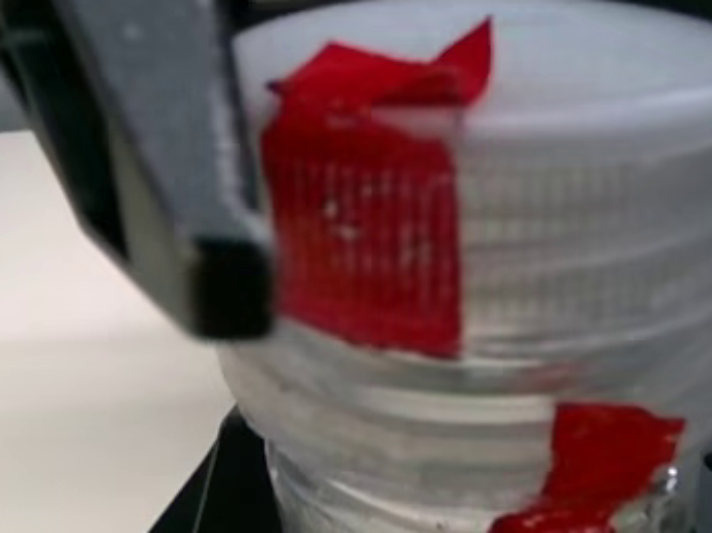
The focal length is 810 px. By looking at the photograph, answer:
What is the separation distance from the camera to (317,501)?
56 millimetres

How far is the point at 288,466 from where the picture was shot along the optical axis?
0.186ft

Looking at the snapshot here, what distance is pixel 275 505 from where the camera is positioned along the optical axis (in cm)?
6.2

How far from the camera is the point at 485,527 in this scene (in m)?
0.05

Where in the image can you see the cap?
[536, 187]
